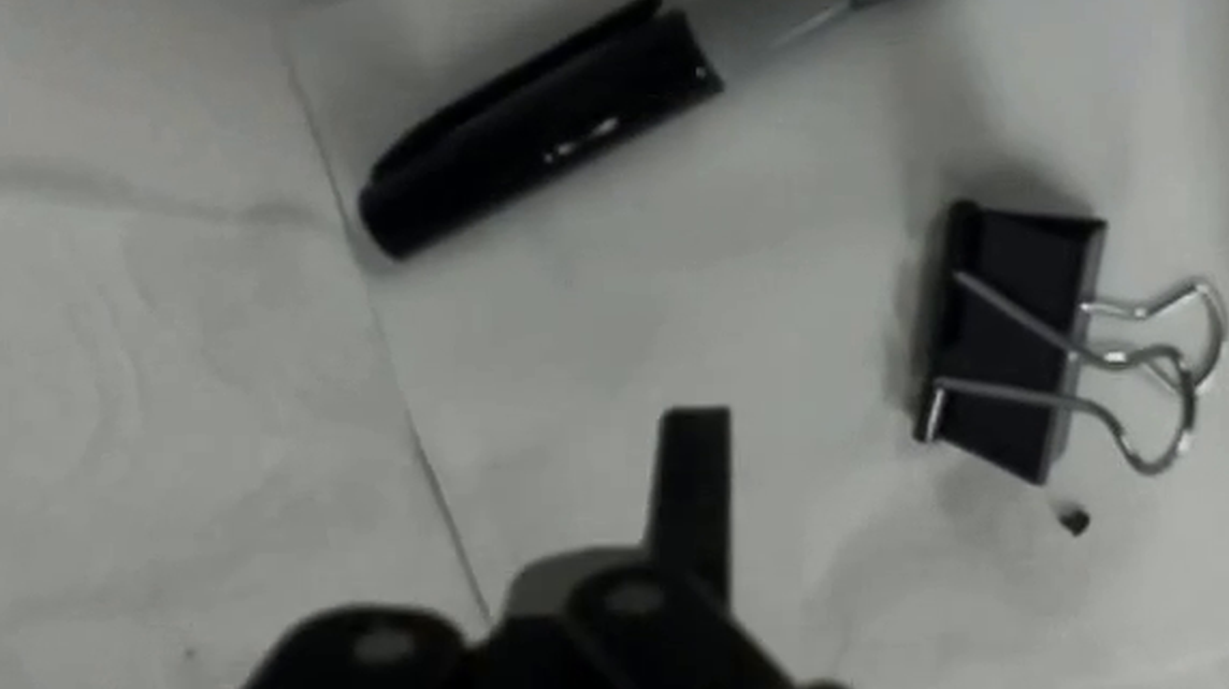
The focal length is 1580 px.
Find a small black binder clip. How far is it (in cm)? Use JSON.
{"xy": [1013, 299], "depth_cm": 20.5}
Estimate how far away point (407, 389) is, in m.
0.220
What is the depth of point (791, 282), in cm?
21.2
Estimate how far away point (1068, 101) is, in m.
0.202
